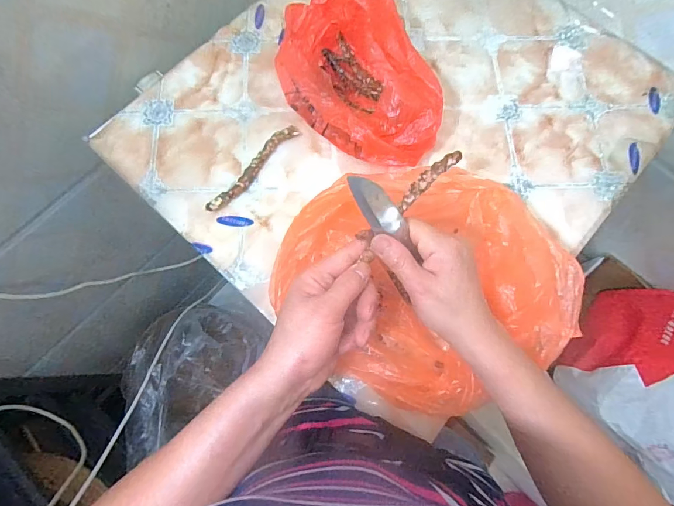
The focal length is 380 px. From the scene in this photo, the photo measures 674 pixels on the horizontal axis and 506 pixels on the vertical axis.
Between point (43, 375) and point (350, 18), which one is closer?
point (350, 18)

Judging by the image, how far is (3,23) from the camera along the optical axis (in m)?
0.367

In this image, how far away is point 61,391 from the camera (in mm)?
832

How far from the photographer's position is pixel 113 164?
442 millimetres

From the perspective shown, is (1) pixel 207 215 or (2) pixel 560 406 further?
(1) pixel 207 215

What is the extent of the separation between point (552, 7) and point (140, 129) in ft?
1.787

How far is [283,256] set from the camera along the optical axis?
0.356 metres

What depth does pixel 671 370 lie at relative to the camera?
59.5 centimetres

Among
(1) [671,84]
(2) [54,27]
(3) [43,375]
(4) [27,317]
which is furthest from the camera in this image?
(3) [43,375]

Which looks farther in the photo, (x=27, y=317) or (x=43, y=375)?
(x=43, y=375)

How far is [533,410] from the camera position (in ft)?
0.920

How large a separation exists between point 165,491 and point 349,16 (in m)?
0.477

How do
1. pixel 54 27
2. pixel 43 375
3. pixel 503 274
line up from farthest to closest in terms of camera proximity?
1. pixel 43 375
2. pixel 54 27
3. pixel 503 274

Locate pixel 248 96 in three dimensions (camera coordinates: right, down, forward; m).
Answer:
(-0.109, -0.192, 0.465)

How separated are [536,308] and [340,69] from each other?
342 mm

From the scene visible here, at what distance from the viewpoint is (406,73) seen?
0.378 meters

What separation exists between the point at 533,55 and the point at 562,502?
48.4cm

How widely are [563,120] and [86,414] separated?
110.7cm

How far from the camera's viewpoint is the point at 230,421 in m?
0.268

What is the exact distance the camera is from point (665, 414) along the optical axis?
0.592 metres

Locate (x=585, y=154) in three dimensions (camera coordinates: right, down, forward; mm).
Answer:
(292, -115, 446)

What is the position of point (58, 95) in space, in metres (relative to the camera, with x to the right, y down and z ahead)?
(-0.324, -0.184, 0.442)

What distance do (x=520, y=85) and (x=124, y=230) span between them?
0.702m
